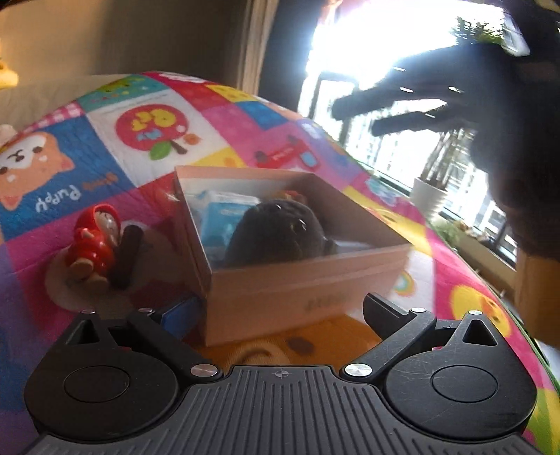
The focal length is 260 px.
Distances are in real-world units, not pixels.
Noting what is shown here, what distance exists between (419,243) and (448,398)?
419 millimetres

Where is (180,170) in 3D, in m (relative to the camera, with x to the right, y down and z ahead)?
(-0.120, -0.072, 0.292)

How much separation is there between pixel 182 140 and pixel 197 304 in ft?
1.163

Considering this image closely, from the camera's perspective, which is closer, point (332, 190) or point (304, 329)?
point (304, 329)

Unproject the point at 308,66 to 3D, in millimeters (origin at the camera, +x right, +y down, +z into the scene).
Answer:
(136, -819, 1112)

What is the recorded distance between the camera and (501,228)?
1.637 meters

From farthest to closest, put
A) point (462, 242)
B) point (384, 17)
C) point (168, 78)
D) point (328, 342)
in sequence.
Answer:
1. point (384, 17)
2. point (462, 242)
3. point (168, 78)
4. point (328, 342)

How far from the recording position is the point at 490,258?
1526mm

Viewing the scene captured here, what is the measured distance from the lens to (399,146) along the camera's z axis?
246.9 centimetres

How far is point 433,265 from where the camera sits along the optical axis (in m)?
0.342

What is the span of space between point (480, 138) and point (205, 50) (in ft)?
4.540

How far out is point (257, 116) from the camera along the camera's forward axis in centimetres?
53.0

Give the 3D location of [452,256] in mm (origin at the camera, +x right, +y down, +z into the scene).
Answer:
(311, 46, 398)

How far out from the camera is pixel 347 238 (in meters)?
0.314

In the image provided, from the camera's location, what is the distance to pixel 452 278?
1.059 feet

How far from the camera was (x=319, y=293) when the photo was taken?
19.3 centimetres

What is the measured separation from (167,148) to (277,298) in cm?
32.3

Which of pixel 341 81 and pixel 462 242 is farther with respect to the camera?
pixel 341 81

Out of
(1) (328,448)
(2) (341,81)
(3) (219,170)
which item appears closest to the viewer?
(1) (328,448)

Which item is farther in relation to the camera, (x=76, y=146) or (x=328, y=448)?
(x=76, y=146)

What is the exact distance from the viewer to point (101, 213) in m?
0.207

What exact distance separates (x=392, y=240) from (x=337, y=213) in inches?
3.65

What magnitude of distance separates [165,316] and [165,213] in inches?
9.66
